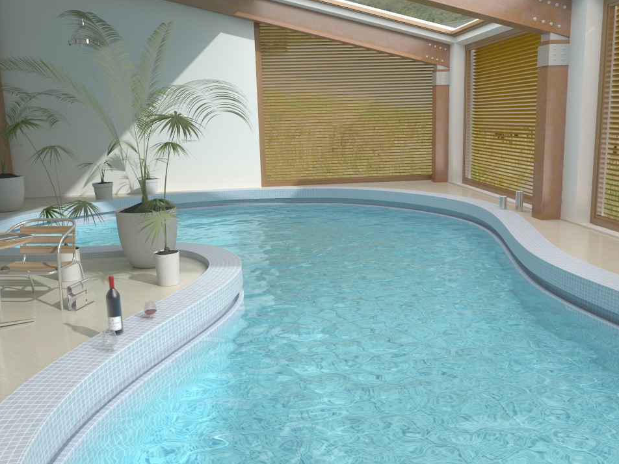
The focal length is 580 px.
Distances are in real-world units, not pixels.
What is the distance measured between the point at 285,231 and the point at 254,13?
541 cm

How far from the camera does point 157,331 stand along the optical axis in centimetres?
437

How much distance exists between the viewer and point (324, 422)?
11.8 feet

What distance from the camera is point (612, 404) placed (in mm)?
3678

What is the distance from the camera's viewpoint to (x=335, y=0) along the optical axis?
11.9 m

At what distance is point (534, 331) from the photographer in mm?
4932

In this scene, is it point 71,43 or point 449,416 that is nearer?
point 449,416

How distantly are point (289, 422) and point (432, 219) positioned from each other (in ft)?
23.4

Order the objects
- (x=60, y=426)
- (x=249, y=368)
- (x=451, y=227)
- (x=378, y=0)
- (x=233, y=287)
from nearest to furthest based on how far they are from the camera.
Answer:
(x=60, y=426) → (x=249, y=368) → (x=233, y=287) → (x=451, y=227) → (x=378, y=0)

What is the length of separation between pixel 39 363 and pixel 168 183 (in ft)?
30.8

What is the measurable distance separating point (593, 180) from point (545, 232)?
3.72ft

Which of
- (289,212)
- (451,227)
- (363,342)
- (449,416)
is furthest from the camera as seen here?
(289,212)

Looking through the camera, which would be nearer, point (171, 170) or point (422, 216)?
point (422, 216)

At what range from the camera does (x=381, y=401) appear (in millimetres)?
3819

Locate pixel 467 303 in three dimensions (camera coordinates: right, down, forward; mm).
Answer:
(1554, 708, 5683)

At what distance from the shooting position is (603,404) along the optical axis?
12.1 ft

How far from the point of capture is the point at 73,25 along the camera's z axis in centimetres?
1220

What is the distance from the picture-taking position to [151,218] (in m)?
5.32

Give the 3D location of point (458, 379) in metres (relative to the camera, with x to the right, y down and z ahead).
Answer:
(1.05, 1.05, 4.09)

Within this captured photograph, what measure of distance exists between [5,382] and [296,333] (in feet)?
7.45

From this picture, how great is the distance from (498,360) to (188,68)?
33.6 feet

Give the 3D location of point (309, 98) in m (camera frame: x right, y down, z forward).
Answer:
(0.01, -3.12, 13.43)

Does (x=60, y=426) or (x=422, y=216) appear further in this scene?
(x=422, y=216)
